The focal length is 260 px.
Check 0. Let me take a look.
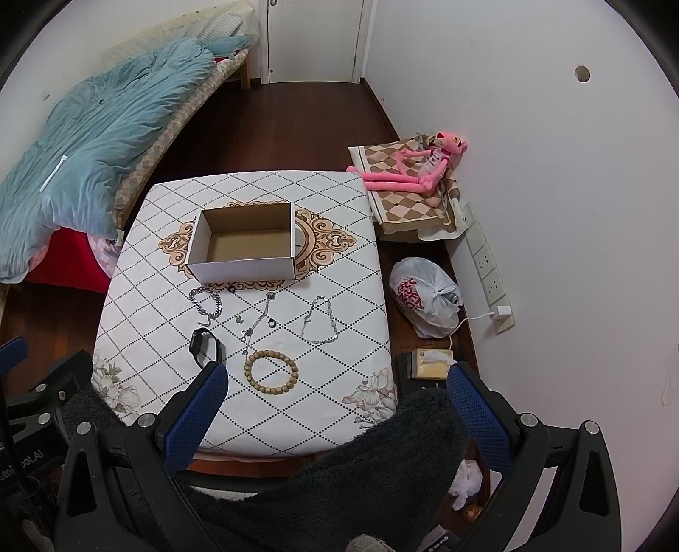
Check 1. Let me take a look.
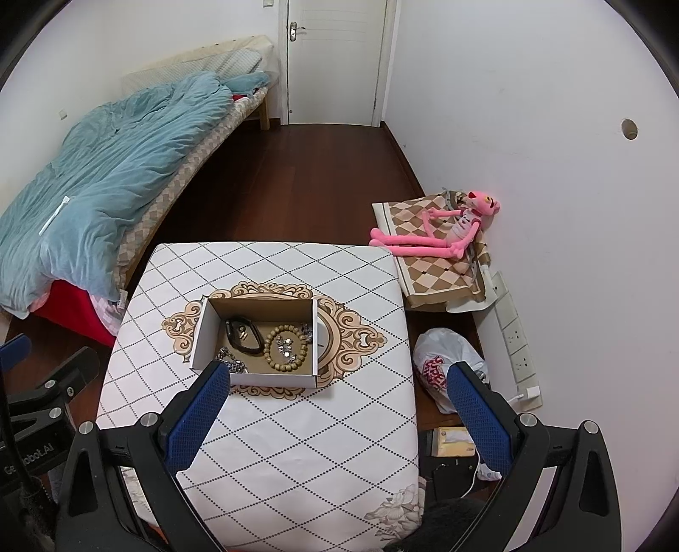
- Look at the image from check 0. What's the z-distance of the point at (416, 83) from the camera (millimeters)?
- I'd estimate 994 mm.
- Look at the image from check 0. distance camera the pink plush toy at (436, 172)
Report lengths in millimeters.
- Depth: 787 mm.
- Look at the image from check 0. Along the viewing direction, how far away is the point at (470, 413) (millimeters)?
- Maybe 84 mm.
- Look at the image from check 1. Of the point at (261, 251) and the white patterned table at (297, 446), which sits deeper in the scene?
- The point at (261, 251) is the more distant one.
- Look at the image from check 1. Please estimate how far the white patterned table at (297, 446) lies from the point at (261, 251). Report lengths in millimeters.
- I get 390 mm.
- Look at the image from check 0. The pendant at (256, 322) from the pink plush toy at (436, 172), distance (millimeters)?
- I'd say 753 mm.
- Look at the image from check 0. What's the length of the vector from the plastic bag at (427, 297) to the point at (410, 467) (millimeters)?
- I'd say 565 mm.
